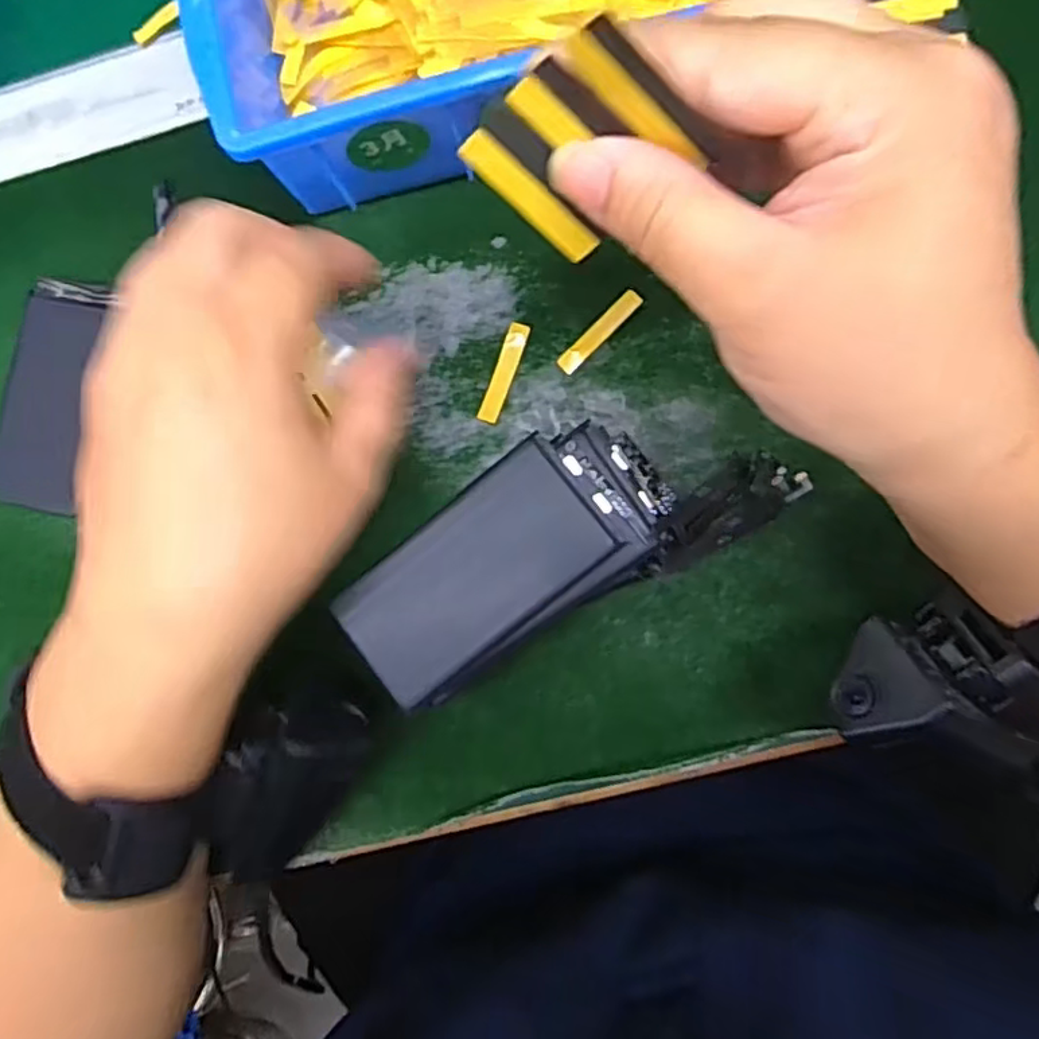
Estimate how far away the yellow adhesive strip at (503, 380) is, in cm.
28.6
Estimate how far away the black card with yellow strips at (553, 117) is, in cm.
16.6
